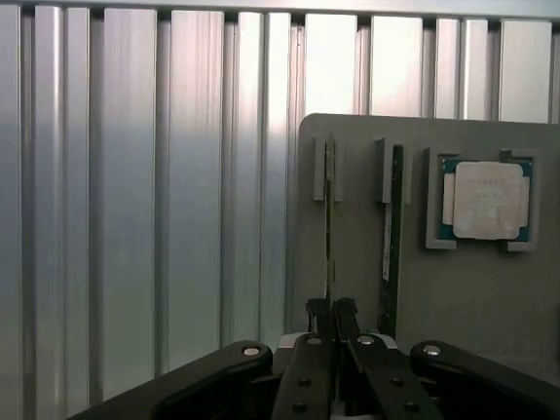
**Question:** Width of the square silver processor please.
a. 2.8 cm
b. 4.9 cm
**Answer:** b. 4.9 cm

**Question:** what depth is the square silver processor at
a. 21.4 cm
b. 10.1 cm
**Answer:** a. 21.4 cm

